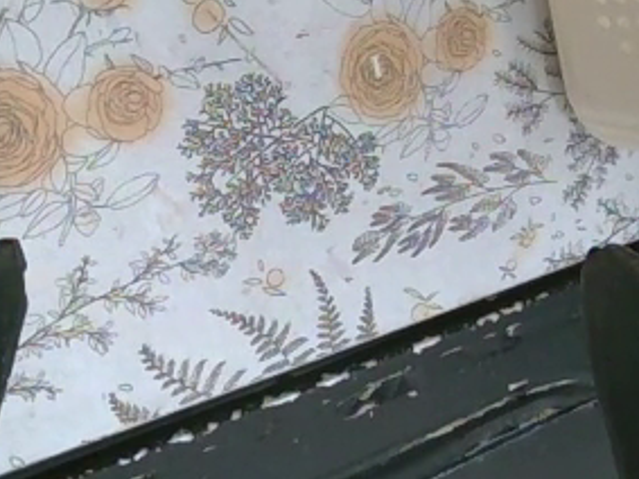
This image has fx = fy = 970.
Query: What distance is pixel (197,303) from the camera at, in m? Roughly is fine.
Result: 0.36 m
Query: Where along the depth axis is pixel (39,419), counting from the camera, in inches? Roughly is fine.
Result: 13 in
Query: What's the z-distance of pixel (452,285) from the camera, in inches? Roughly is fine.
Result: 17 in
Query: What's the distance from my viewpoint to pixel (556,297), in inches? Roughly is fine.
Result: 18 in
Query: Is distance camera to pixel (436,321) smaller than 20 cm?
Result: no
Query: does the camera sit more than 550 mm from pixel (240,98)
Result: no
